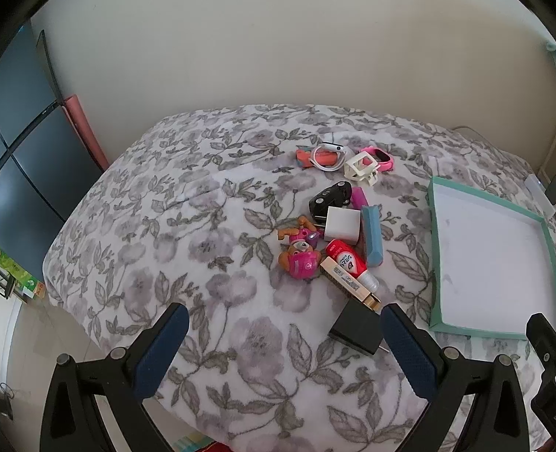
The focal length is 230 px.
the surface at (145, 280) depth (from camera) - 0.30 metres
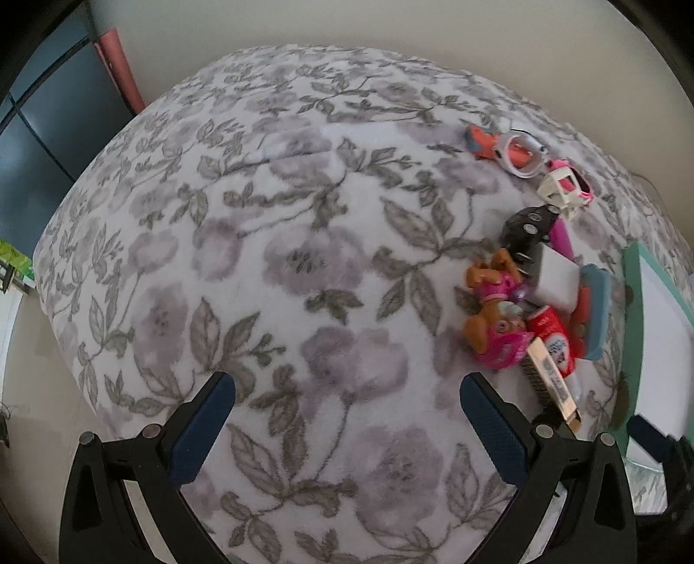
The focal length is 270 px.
the surface at (411, 297) depth (from camera) - 0.18 metres
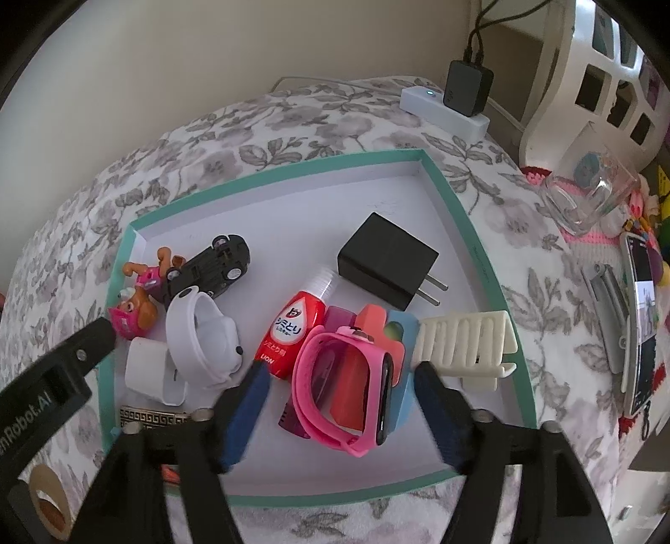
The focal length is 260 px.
the surface at (435, 328) depth (from camera) - 0.12 metres
